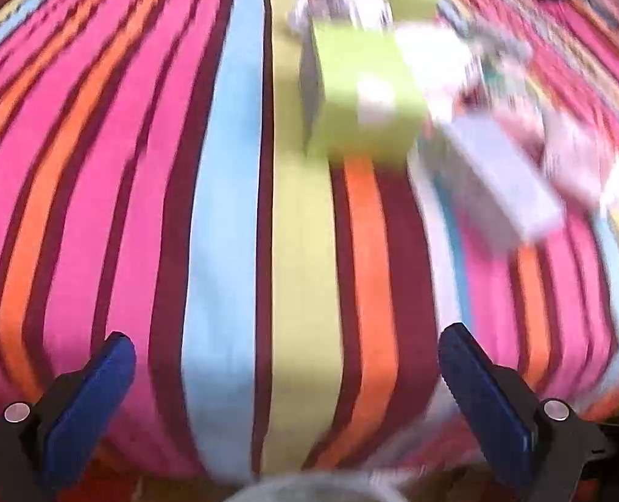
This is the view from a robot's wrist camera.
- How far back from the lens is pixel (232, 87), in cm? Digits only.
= 22.4
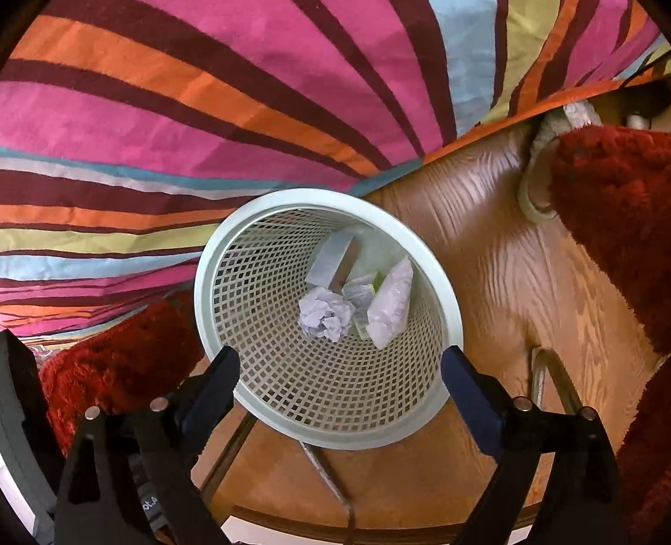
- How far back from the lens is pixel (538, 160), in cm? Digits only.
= 25.1
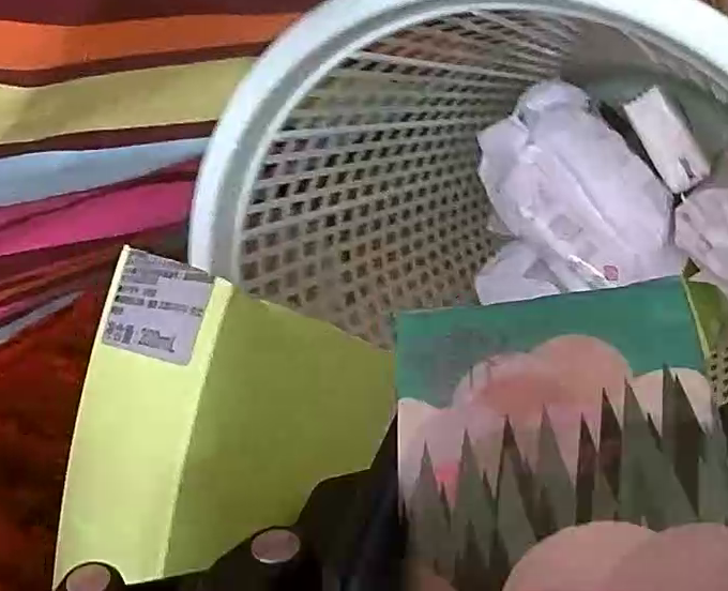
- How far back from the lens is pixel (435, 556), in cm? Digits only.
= 9.1
